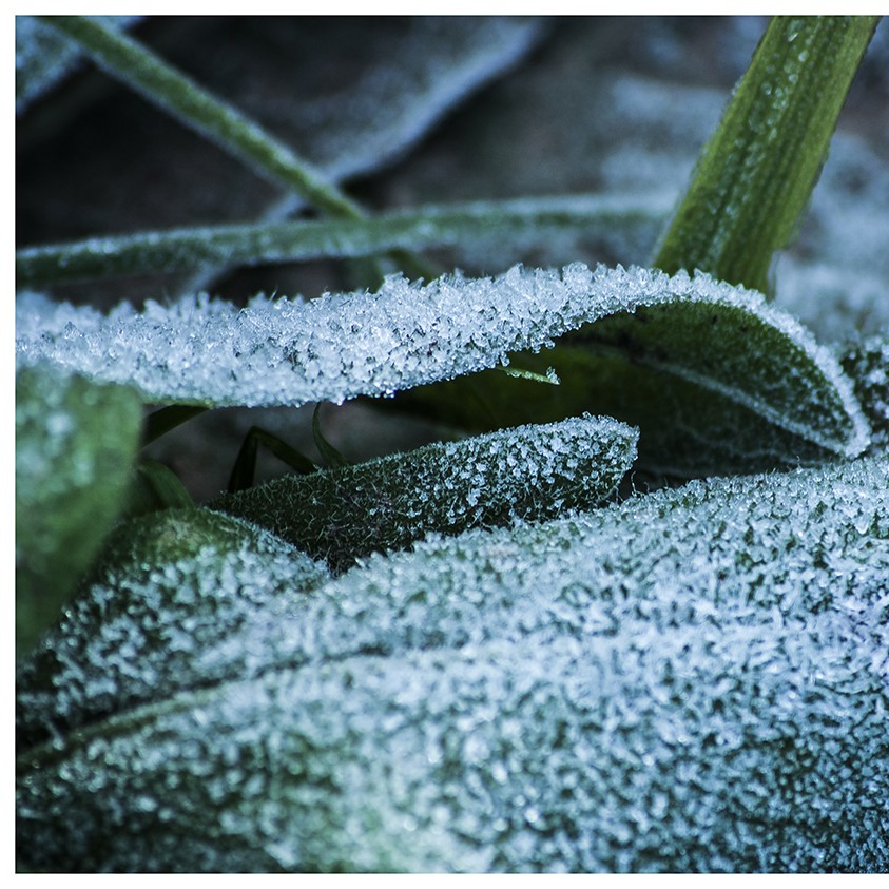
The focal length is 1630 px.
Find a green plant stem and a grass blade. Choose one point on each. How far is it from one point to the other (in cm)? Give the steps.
Green plant stem: at (327, 237), depth ≈ 11.6 cm
Grass blade: at (204, 111), depth ≈ 11.7 cm
Difference across the image ≈ 1.3 cm
Depth difference = 11.7 - 11.6 = 0.1 cm
Total distance = √(difference across the image² + depth difference²) = √(1.3² + 0.1²) = 1.3 cm
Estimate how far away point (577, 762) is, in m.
0.089
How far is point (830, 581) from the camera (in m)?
0.092
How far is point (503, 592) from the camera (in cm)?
9.0
